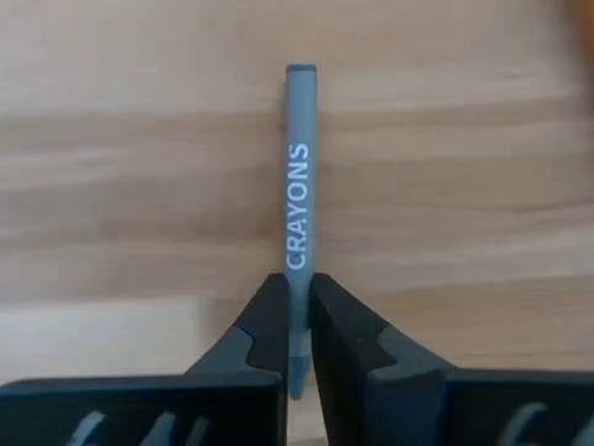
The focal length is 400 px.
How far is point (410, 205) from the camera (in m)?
0.113
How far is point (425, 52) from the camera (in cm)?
10.4
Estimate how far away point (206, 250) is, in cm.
11.4
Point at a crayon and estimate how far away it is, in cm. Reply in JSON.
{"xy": [298, 197], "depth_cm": 10.1}
